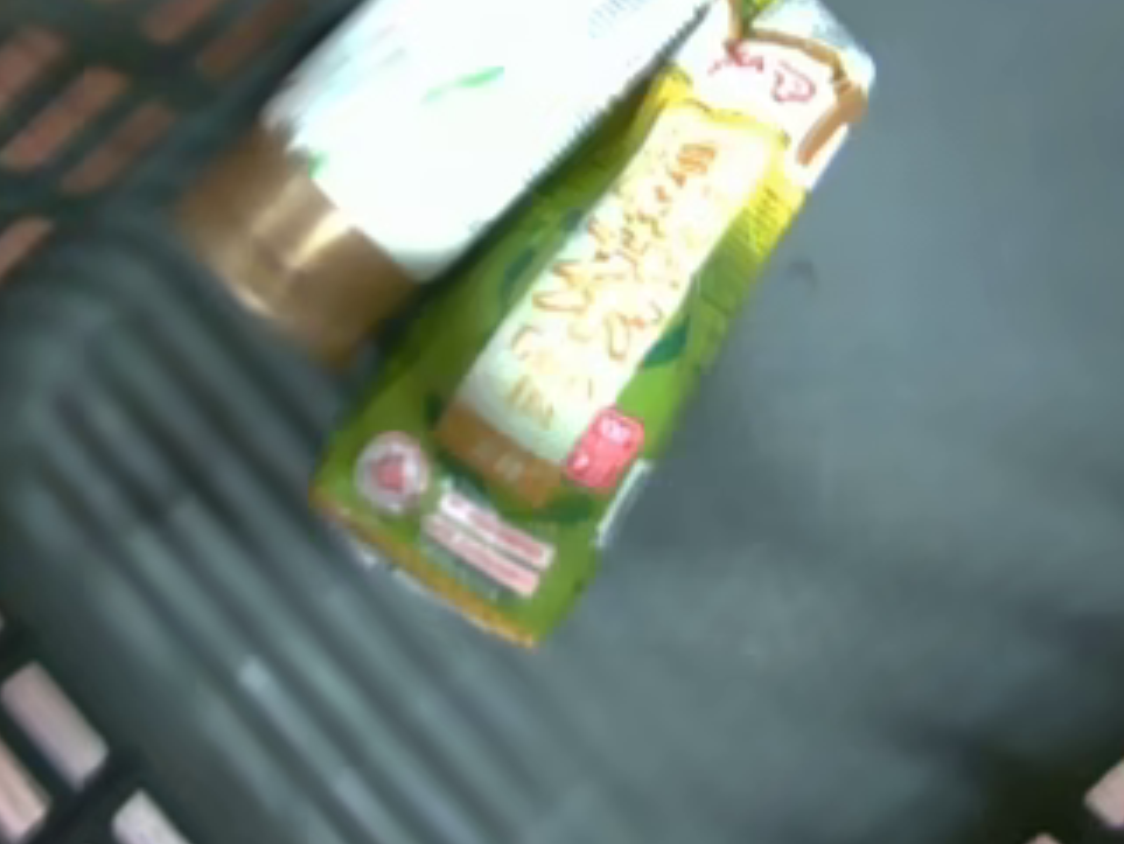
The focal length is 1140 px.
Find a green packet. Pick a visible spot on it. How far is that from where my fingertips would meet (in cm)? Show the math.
Where the fingertips would meet: at (523, 681), depth ≈ 9.5 cm
Green packet: at (498, 450), depth ≈ 20.5 cm
Ahead = object depth - fingertip depth = 20.5 - 9.5 = 11.0 cm
Right of the fingertips ≈ -0.6 cm
Down from the fingertips ≈ -0.3 cm
Total distance = √(ahead² + right² + down²) = √(11.0² + (-0.6)² + (-0.3)²) = 11.0 cm
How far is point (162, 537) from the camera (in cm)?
25.7
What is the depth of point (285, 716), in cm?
25.5
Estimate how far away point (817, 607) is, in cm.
25.1
